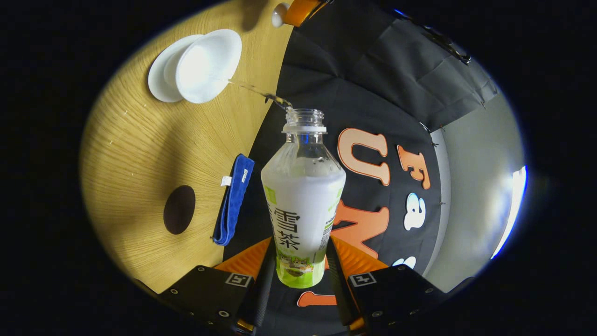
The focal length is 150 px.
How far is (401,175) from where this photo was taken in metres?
0.706

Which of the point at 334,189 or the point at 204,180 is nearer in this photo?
the point at 334,189

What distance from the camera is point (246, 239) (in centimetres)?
51.3

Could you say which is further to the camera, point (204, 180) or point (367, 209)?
point (367, 209)

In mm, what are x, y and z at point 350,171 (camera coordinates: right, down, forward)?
(219, -1, 626)

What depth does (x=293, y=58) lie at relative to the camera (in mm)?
628

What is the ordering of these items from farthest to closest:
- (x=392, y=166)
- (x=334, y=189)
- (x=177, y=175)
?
(x=392, y=166) > (x=177, y=175) > (x=334, y=189)

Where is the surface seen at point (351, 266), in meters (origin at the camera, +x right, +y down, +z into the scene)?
(0.034, 0.070, 0.076)

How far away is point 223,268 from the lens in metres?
0.070

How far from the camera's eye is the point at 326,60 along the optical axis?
0.613m

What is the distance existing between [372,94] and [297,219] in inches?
41.74

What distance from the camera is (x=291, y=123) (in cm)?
9.0

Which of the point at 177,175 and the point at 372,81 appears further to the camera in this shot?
the point at 372,81

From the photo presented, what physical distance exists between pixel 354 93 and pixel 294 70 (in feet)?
1.330

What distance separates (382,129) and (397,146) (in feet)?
0.506

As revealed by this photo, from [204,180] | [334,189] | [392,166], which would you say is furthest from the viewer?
[392,166]

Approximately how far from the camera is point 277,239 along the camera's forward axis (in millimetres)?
101

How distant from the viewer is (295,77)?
722mm

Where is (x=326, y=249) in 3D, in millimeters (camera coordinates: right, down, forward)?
(23, 75, 112)

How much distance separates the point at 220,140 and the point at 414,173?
1.019 metres

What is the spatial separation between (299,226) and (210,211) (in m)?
0.297

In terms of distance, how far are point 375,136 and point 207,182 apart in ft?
2.642

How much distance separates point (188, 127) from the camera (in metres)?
0.146
